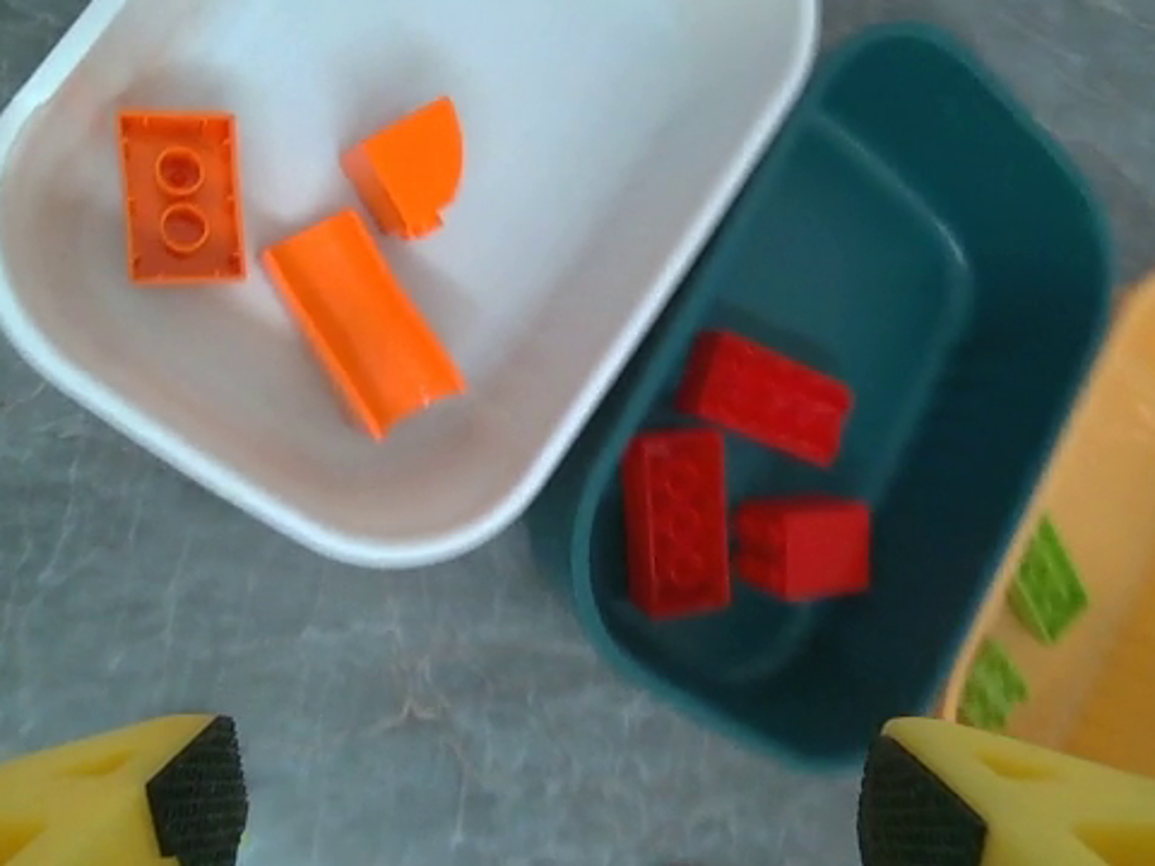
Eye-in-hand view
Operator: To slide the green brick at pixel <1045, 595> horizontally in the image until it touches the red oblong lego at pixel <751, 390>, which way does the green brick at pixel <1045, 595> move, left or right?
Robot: Left
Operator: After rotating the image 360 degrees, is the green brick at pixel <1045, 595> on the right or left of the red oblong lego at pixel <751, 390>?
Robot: Right
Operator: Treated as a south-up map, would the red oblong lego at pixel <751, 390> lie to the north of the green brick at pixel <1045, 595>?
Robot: No
